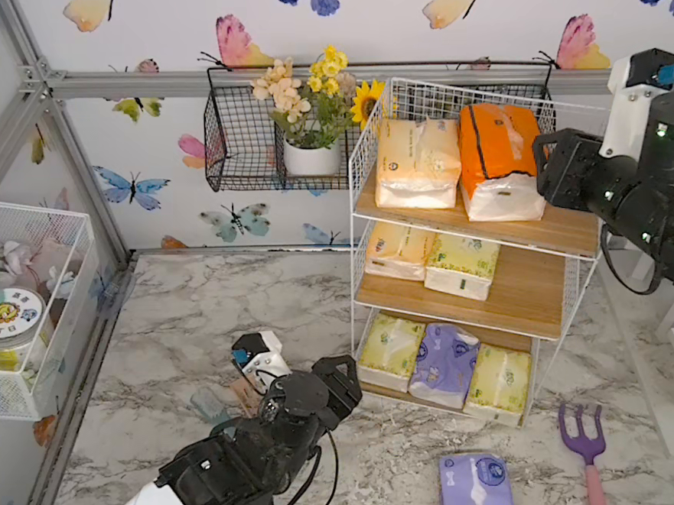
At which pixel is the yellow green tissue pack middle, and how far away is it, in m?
(454, 265), 0.800 m
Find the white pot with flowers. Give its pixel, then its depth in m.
(320, 102), 0.867 m
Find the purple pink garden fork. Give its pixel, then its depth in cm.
(589, 445), 95.6 cm
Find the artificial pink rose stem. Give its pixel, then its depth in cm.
(8, 259), 76.5 cm
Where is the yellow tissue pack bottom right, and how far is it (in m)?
(501, 379), 0.966 m
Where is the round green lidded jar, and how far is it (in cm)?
(3, 322), 65.9 cm
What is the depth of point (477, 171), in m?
0.664
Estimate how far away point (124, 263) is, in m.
1.243
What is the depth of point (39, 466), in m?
0.981
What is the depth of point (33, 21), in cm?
89.3
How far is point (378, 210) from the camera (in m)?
0.703
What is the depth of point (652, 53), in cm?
48.8
